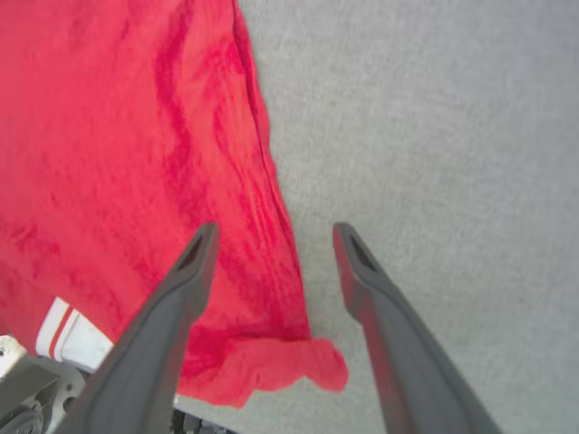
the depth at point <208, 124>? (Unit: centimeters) 17 centimeters
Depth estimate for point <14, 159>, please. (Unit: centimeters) 17 centimeters
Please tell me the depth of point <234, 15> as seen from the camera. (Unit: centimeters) 17 centimeters
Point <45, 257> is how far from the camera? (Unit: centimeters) 17 centimeters
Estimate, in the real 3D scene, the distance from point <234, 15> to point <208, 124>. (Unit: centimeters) 7 centimeters
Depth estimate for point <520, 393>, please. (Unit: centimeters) 18 centimeters
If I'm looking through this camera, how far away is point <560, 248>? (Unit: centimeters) 19 centimeters
